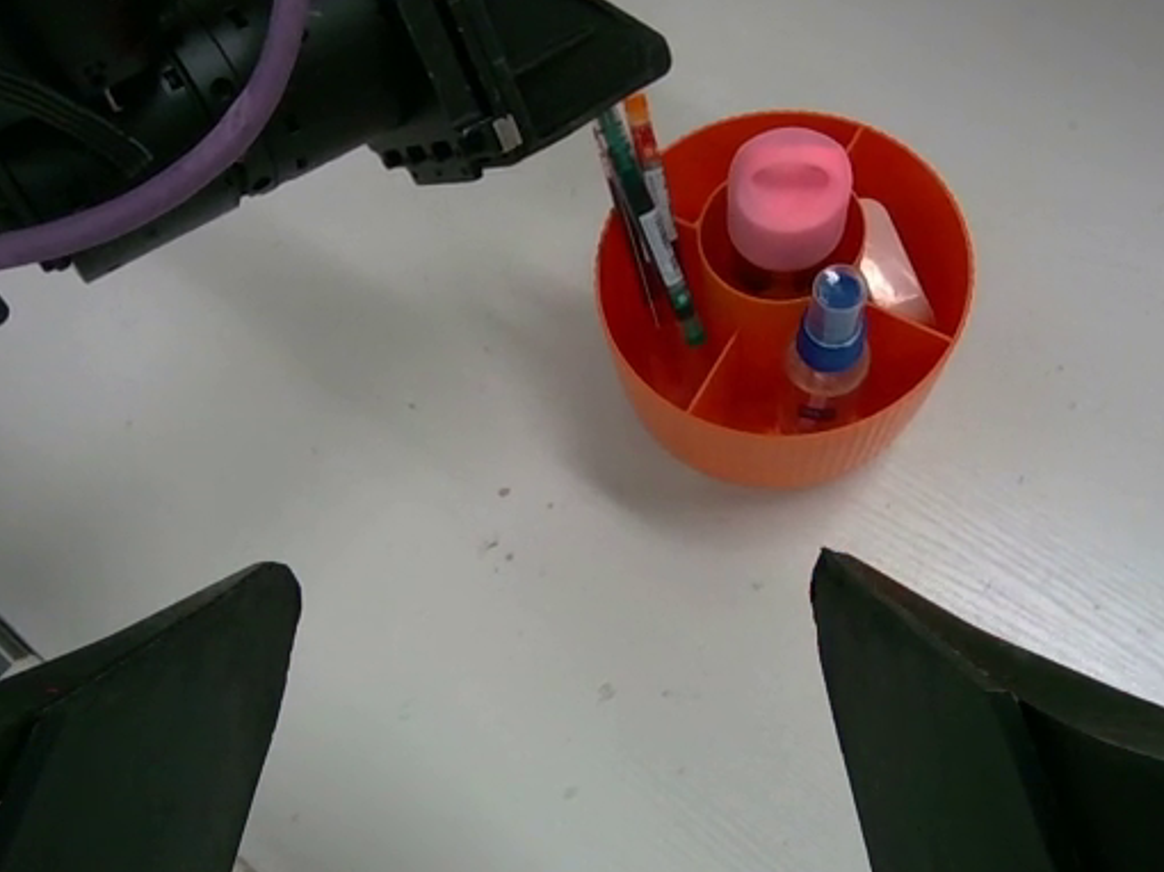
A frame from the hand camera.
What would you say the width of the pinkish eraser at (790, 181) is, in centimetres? The real-world width of the pinkish eraser at (790, 181) is close to 3.9 cm.
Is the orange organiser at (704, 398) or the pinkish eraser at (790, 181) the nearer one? Depth-wise, of the orange organiser at (704, 398) and the pinkish eraser at (790, 181), the nearer is the pinkish eraser.
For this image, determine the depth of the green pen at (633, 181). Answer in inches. The green pen at (633, 181) sits 13.8 in from the camera.
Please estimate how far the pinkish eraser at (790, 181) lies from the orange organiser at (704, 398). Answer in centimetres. The distance of the pinkish eraser at (790, 181) from the orange organiser at (704, 398) is about 8.7 cm.
